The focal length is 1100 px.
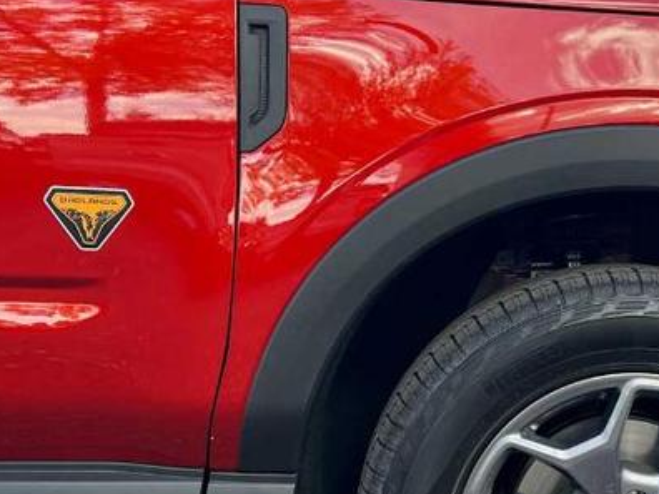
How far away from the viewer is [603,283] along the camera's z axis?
175cm

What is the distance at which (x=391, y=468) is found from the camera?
1.76 meters

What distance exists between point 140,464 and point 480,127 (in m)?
0.77

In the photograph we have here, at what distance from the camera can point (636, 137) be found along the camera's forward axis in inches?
66.7

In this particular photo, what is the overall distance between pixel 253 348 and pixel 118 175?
0.33 meters

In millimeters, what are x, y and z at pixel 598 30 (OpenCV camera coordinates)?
(426, -344, 1717)

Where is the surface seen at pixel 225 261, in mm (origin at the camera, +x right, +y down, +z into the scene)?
(-157, 24, 1744)

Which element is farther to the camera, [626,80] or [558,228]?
[558,228]

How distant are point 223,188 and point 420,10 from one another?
411 mm

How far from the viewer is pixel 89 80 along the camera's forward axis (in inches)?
68.2

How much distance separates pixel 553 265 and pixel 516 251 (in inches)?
3.6

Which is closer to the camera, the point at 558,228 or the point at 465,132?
the point at 465,132

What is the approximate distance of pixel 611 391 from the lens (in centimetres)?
175

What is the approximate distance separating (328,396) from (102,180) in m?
0.53

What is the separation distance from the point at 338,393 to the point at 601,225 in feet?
1.89

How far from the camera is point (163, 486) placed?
5.94ft

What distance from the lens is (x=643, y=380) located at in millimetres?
1727

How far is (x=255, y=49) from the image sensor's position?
1.74m

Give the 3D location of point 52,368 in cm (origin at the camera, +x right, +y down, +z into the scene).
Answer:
(-42, 19, 178)

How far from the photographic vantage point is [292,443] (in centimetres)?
179
